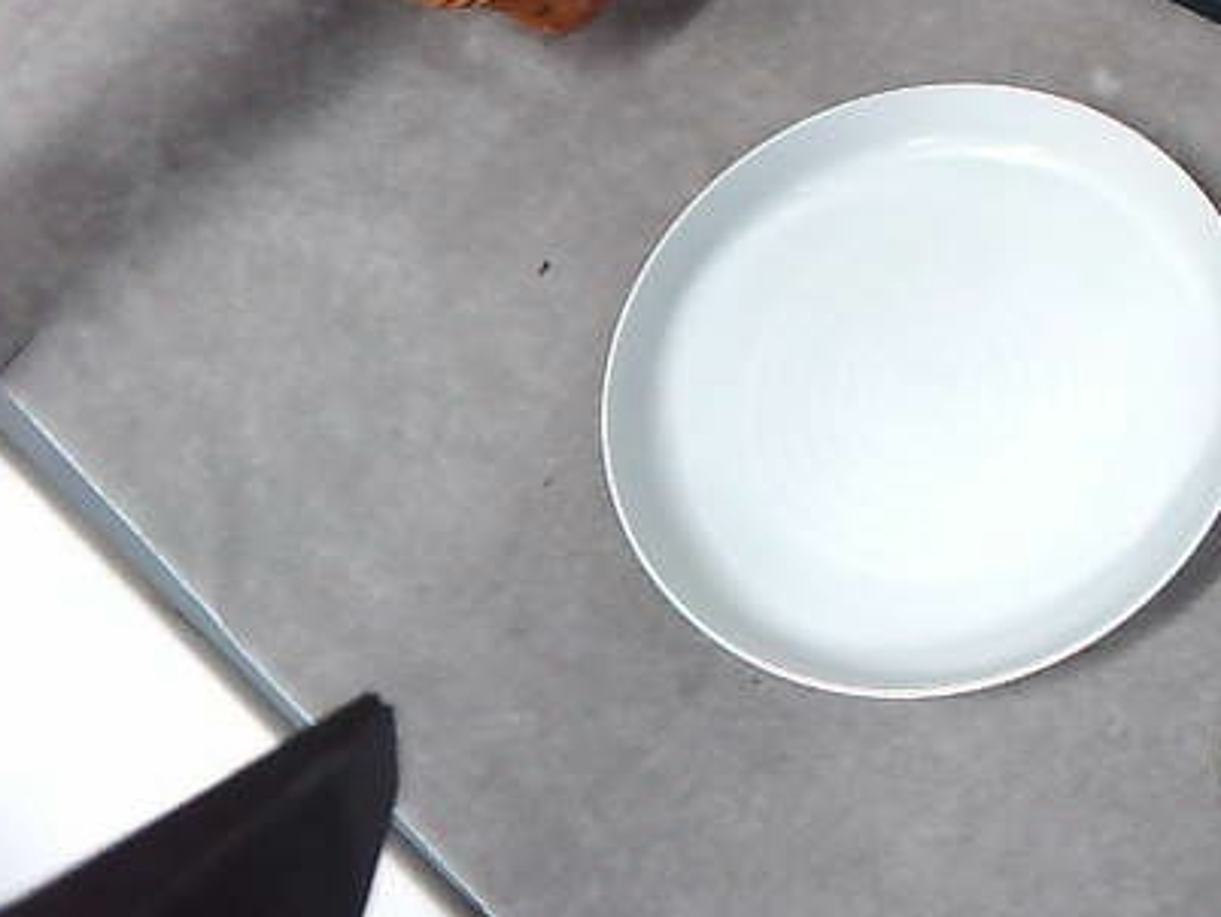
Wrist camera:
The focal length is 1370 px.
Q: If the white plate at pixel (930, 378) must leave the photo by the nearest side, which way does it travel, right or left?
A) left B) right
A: B
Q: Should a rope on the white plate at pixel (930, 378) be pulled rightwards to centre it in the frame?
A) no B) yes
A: A
